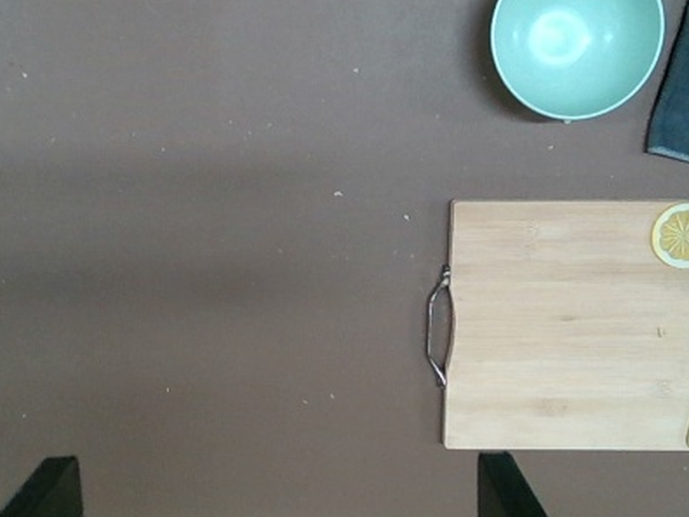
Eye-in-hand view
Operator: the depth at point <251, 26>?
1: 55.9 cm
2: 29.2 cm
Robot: 1
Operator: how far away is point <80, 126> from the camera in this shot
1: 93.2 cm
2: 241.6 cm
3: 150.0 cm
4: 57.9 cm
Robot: 4
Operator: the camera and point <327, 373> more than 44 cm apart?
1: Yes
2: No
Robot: 1
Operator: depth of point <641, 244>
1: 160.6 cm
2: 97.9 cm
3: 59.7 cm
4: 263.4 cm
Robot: 3
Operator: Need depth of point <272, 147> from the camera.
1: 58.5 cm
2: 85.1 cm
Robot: 1
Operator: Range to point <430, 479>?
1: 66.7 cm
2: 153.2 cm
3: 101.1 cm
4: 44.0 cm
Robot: 1
